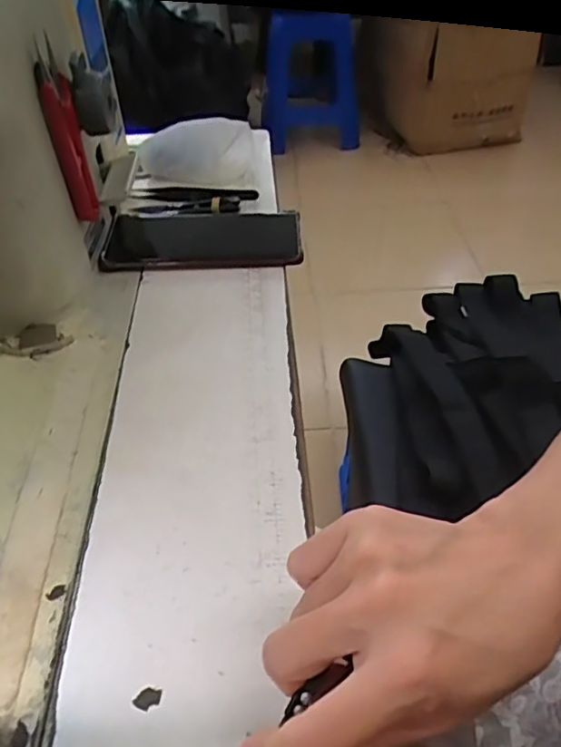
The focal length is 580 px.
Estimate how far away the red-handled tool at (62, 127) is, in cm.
39.0
